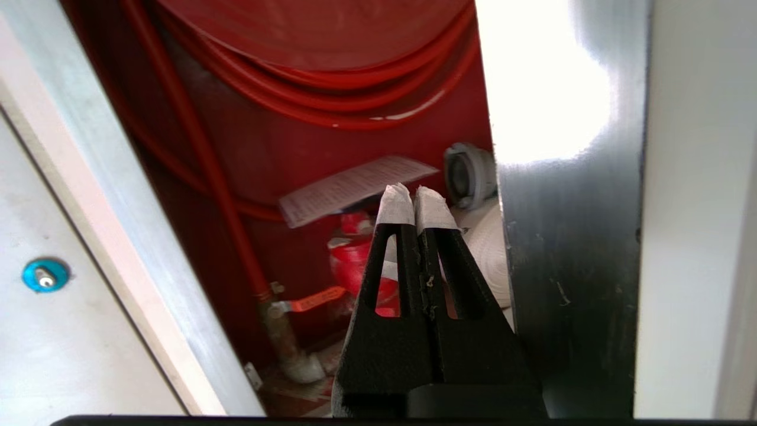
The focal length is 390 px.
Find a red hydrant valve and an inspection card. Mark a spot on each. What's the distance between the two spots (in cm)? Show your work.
Red hydrant valve: at (355, 260), depth ~ 52.0 cm
Inspection card: at (355, 189), depth ~ 50.0 cm
Difference in the image plane ~ 9.4 cm
Depth difference = 52.0 - 50.0 = 2.0 cm
Straight-line distance = sqrt(difference in the image plane**2 + depth difference**2) = sqrt(9.4**2 + 2.0**2) = 9.6 cm
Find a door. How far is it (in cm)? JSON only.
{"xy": [79, 331], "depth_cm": 56.5}
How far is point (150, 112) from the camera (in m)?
0.47
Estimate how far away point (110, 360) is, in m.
0.59
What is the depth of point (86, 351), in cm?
57.6
